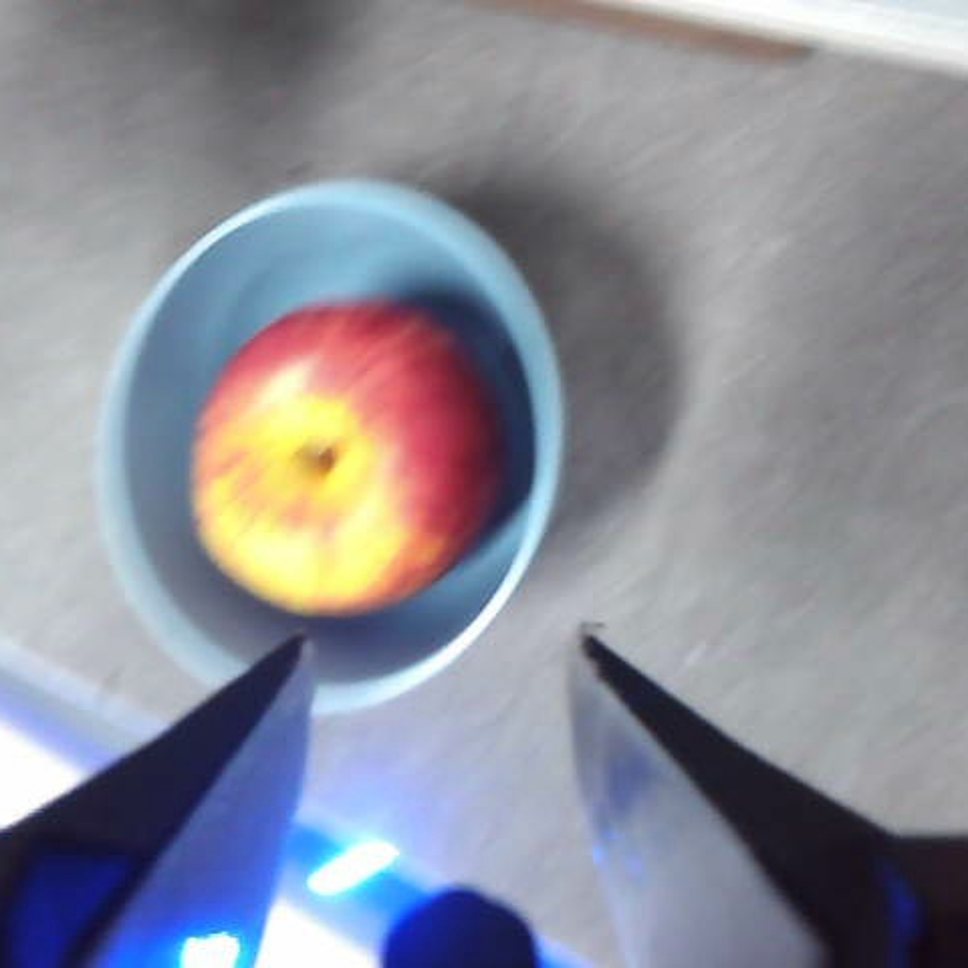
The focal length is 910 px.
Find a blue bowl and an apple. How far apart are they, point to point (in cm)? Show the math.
Blue bowl: at (335, 240), depth ≈ 22.5 cm
Apple: at (347, 478), depth ≈ 19.9 cm
Difference across the image ≈ 5.9 cm
Depth difference = 22.5 − 19.9 = 2.6 cm
Total distance = √(difference across the image² + depth difference²) = √(5.9² + 2.6²) = 6.4 cm
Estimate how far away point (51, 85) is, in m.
0.32
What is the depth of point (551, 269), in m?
0.25
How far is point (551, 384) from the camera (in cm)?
19.6
